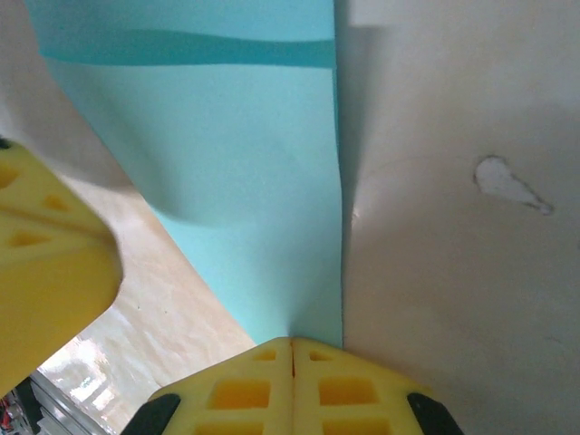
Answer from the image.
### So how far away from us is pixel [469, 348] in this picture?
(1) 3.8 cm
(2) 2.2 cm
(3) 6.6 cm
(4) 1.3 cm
3

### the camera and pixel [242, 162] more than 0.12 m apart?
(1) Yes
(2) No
2

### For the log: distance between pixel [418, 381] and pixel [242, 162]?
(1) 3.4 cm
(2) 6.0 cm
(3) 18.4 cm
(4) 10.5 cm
2

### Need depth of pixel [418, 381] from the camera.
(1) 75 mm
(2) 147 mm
1

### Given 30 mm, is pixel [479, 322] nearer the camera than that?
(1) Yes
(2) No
2

